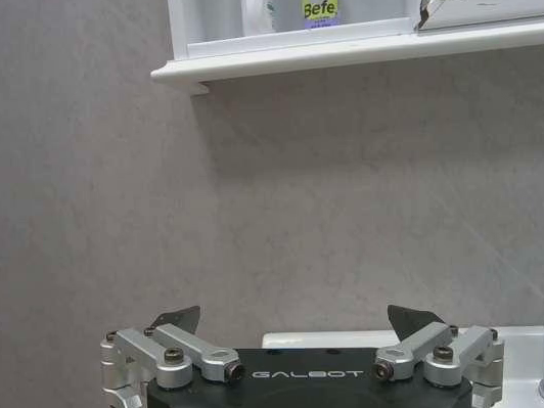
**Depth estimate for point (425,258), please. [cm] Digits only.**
56.7

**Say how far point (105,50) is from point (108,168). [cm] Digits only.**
17.1

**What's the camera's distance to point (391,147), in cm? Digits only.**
55.2

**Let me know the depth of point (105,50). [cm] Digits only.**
59.0

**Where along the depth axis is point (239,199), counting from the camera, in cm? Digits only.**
59.2

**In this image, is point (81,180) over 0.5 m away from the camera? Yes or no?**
yes

